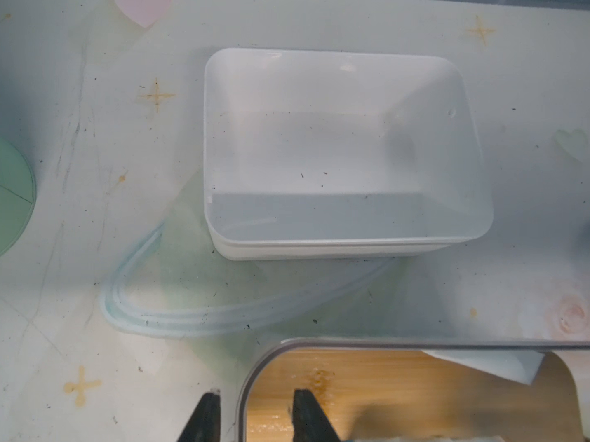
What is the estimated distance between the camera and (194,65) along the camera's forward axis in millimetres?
251

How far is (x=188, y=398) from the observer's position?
178 millimetres

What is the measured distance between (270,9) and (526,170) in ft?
0.934

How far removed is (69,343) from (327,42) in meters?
0.332

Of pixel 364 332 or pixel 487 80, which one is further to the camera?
pixel 487 80

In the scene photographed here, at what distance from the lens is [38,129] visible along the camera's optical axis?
204mm

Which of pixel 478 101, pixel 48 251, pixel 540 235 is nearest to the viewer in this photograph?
pixel 48 251

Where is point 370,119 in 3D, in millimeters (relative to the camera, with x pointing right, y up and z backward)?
(67, 86, -272)

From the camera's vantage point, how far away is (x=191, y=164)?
0.224m

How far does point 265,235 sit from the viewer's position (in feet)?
0.723

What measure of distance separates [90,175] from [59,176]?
0.023 meters

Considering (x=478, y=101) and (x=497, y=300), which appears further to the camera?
(x=478, y=101)

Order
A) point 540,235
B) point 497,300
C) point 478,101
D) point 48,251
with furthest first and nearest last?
point 478,101, point 540,235, point 497,300, point 48,251

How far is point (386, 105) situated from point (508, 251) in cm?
15.9

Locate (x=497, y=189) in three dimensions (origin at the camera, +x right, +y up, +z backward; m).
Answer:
(0.180, 0.025, -0.282)

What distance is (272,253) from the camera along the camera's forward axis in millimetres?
201

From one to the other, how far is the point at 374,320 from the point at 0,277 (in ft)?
0.917

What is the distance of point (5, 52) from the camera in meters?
0.215

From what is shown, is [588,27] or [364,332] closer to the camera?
[364,332]

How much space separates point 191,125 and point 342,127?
13.4 cm

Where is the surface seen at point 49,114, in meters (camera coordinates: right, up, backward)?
(-0.205, 0.084, -0.210)

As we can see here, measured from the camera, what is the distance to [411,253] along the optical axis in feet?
0.765

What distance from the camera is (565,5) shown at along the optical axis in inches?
15.36
